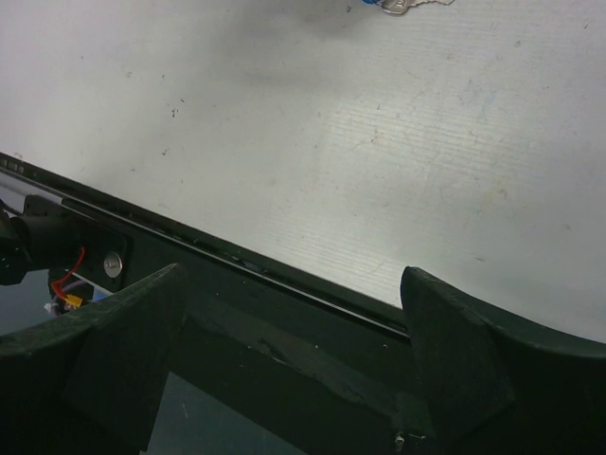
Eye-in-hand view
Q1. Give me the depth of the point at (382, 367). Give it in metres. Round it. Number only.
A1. 0.30

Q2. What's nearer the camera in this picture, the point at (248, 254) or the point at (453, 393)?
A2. point at (453, 393)

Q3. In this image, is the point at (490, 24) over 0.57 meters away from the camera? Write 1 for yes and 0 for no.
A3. 0

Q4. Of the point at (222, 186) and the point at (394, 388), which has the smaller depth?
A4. point at (394, 388)

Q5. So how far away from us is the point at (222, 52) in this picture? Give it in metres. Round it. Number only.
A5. 0.36

